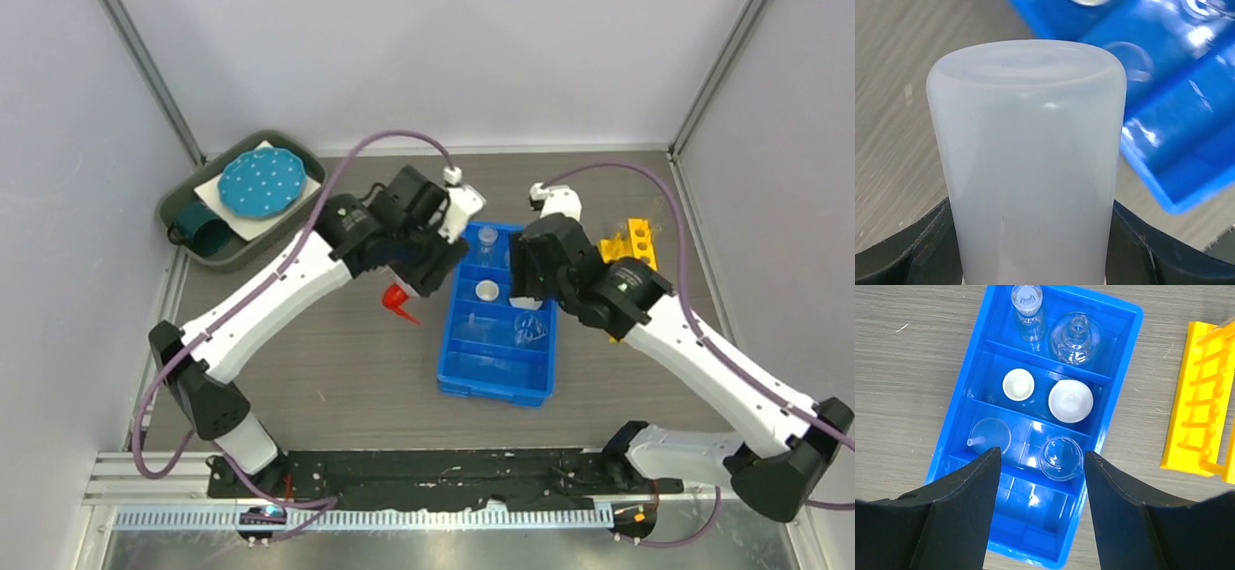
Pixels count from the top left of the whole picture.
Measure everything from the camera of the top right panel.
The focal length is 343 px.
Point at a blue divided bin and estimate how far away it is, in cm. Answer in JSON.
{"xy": [1215, 120], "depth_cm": 36.2}
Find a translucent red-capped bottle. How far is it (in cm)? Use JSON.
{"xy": [1028, 164], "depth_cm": 8.7}
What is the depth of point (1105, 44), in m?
0.35
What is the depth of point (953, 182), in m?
0.10
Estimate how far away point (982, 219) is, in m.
0.10
